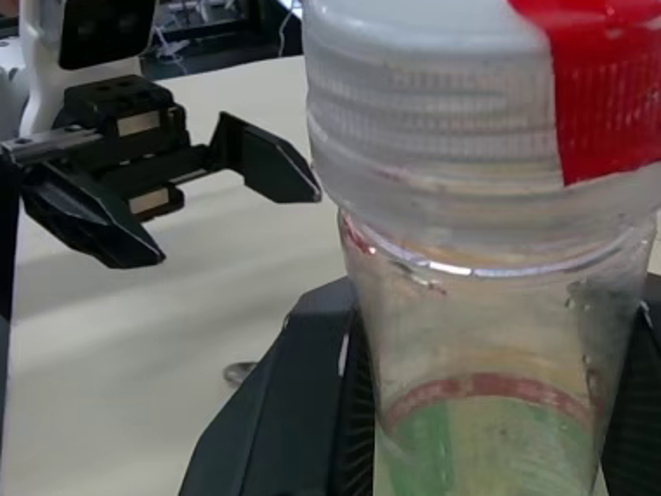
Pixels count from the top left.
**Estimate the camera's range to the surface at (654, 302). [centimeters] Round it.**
7 centimeters

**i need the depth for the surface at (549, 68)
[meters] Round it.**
0.05 meters

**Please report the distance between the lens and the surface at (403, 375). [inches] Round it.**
3 inches

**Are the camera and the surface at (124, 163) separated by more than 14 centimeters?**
yes

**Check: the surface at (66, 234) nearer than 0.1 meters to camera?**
no

